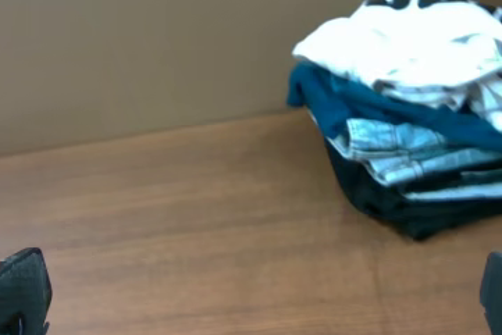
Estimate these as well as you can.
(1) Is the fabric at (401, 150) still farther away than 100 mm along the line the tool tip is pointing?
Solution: yes
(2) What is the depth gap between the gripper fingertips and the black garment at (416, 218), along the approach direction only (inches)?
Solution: 9.4
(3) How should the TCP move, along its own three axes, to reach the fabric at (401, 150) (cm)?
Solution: right 11.1 / down 13.3 / forward 28.2
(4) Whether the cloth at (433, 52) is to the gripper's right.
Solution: yes
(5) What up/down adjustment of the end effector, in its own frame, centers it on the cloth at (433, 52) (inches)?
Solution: down 2.0
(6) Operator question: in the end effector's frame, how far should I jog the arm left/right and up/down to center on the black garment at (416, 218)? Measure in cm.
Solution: right 11.9 / down 17.6
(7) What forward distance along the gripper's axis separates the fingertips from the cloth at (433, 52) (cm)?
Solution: 31.2
